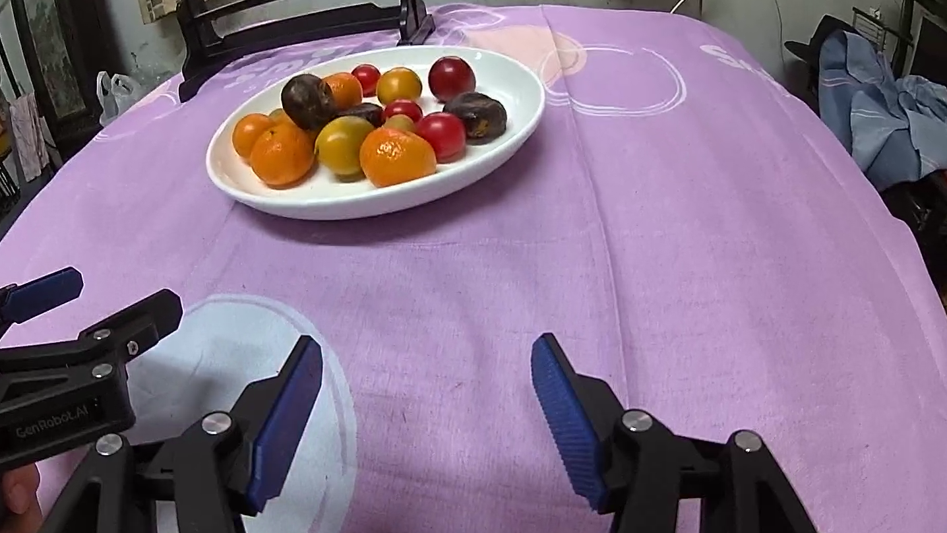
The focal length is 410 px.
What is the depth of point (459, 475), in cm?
12.8
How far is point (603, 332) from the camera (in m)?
0.160
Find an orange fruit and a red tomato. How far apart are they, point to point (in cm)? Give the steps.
Orange fruit: pixel (392, 157), depth ≈ 21.5 cm
Red tomato: pixel (443, 130), depth ≈ 24.2 cm
Gap across the image ≈ 3.6 cm
Depth gap = 24.2 − 21.5 = 2.7 cm
Distance = √(gap across the image² + depth gap²) = √(3.6² + 2.7²) = 4.5 cm
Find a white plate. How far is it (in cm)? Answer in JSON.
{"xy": [494, 74], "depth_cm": 32.2}
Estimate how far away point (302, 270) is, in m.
0.212
